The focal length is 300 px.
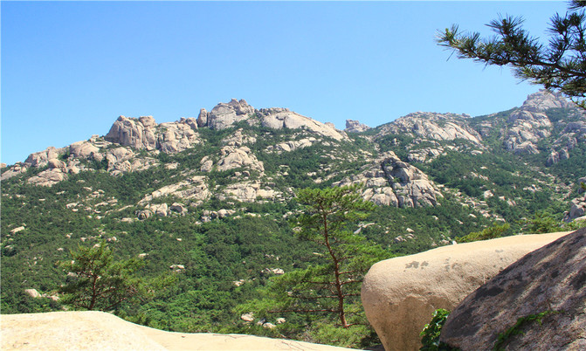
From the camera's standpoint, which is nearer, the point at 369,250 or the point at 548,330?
the point at 548,330

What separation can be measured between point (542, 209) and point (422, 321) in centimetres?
7388

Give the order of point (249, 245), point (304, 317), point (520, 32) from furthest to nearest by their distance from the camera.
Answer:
point (249, 245), point (304, 317), point (520, 32)

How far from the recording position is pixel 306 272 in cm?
1389

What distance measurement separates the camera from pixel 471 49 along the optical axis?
597cm

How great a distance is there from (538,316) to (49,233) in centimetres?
7630

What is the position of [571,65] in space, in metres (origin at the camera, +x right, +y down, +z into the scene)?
(5.26, -2.09, 5.60)

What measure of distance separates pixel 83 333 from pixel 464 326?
4949 mm

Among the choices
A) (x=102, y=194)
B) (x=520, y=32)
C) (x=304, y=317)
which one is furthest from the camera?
(x=102, y=194)

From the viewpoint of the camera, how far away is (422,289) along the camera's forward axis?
601 cm

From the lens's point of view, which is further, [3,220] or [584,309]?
[3,220]

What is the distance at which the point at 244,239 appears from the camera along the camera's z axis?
60562 millimetres

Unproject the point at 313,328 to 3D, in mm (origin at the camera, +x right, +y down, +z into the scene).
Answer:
(920, 7018, 13578)

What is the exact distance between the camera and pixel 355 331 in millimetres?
11703

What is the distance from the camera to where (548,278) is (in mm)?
3736

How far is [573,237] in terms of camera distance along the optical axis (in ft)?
14.0

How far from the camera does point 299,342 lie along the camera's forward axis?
18.2ft

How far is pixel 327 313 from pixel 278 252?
43.3 metres

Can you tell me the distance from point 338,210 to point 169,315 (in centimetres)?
3364

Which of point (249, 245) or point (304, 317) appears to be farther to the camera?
point (249, 245)

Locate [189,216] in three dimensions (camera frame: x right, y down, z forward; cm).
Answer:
(-2413, 951, 6944)

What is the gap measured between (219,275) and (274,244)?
1325 centimetres

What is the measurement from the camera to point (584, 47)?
5.45 meters
